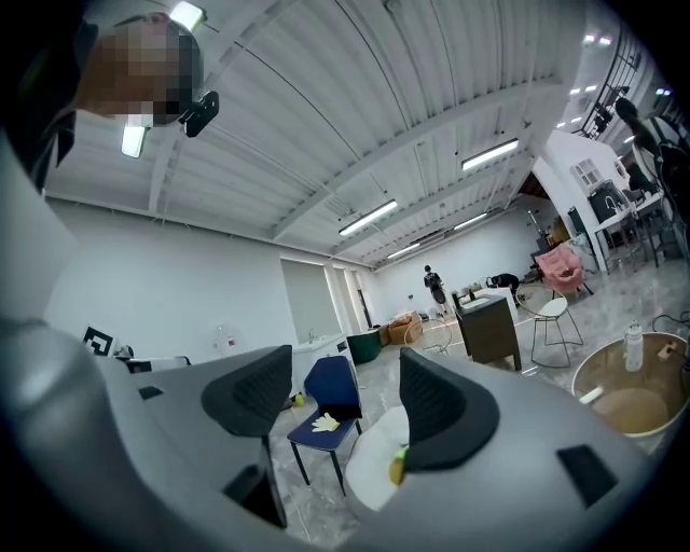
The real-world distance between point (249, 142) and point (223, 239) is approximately 152 cm.
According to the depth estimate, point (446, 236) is 465 cm from the camera.
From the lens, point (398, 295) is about 545 cm away.
